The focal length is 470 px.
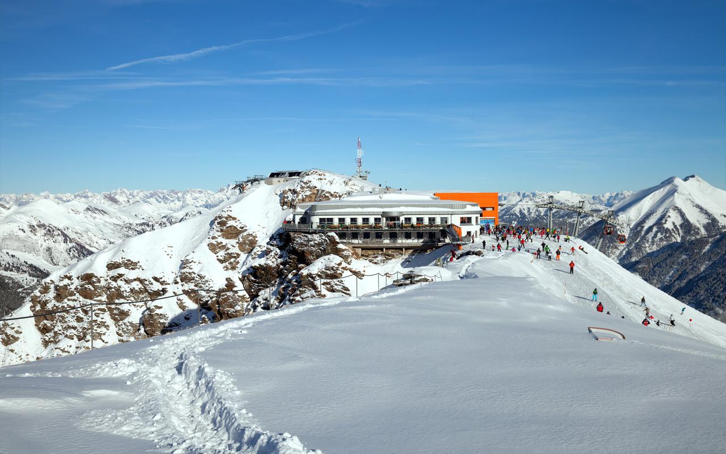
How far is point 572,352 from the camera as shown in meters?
15.1

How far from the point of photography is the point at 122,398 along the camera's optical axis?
11117mm

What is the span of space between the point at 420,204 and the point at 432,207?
2.20m

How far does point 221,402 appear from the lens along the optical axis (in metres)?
10.6

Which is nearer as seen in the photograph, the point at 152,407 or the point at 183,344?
the point at 152,407

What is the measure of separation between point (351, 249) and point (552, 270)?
101ft

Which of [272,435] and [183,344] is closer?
[272,435]

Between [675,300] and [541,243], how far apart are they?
18.3m

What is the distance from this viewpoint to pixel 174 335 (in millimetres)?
19141

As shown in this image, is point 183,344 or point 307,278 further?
point 307,278

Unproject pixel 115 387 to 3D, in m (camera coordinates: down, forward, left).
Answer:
(4.05, 11.77, 6.22)

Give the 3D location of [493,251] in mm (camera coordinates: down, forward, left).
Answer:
(2921, 55344, -15475)

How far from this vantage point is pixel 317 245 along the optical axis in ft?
234

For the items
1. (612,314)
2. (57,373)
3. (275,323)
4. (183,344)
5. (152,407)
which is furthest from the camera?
(612,314)

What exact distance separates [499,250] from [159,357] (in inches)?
1846

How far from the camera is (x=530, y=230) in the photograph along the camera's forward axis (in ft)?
254

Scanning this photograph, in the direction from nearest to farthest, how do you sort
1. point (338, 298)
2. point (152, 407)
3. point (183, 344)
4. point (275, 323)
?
1. point (152, 407)
2. point (183, 344)
3. point (275, 323)
4. point (338, 298)

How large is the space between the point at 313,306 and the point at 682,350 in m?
17.0

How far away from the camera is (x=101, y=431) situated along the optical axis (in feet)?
29.4

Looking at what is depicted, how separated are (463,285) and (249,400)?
22020 mm

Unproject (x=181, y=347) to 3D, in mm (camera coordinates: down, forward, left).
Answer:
(4282, 16609, 6438)

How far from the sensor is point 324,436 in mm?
8805

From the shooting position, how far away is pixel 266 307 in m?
67.1
